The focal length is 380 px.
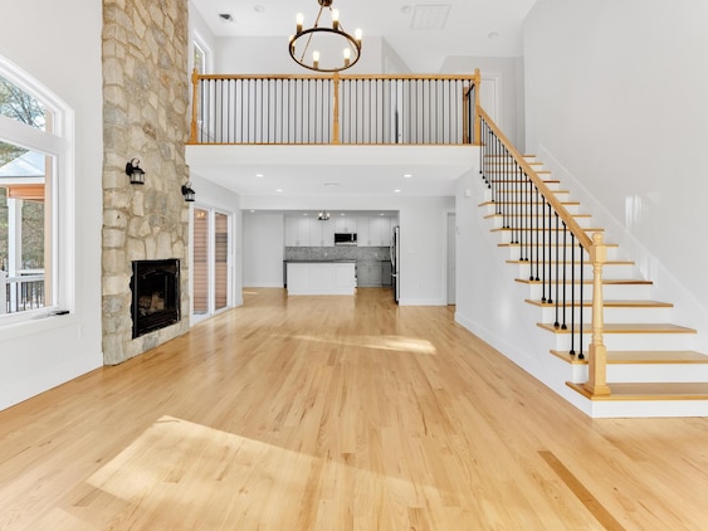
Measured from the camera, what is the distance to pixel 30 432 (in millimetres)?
2324

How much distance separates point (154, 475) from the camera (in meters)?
1.85

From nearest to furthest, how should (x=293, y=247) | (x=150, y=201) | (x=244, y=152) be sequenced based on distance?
(x=150, y=201) < (x=244, y=152) < (x=293, y=247)

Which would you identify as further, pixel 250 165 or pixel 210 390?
pixel 250 165

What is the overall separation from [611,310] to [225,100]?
7.04 metres

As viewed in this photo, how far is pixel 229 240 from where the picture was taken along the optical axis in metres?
7.45

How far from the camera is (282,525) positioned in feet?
4.92

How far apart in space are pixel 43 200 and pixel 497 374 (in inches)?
164

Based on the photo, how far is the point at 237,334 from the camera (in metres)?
5.20

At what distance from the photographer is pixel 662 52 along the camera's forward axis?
340 centimetres

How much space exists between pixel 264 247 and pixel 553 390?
995 centimetres

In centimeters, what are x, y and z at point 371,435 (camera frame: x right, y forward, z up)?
(10, 224, -100)

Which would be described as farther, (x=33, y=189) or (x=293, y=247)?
(x=293, y=247)

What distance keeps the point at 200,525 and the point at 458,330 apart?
14.6 feet

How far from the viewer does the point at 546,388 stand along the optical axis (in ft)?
9.94

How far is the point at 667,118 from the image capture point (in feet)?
10.9

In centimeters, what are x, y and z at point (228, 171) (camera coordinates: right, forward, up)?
(-189, 576, 141)

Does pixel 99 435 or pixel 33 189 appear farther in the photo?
pixel 33 189

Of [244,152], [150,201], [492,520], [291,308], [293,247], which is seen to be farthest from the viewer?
[293,247]

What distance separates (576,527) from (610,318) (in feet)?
7.62

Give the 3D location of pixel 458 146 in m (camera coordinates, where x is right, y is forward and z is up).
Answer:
(1.43, 5.19, 1.63)

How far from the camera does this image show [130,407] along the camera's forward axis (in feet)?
8.86

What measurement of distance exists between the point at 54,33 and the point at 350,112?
13.8ft
